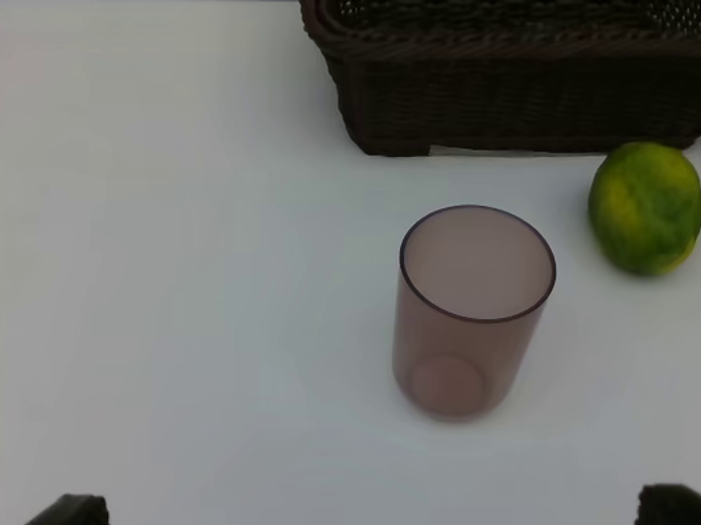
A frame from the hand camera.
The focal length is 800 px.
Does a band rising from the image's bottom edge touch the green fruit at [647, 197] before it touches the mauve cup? no
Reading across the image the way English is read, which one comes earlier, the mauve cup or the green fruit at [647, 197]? the mauve cup
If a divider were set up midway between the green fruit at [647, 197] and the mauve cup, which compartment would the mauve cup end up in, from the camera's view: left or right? left
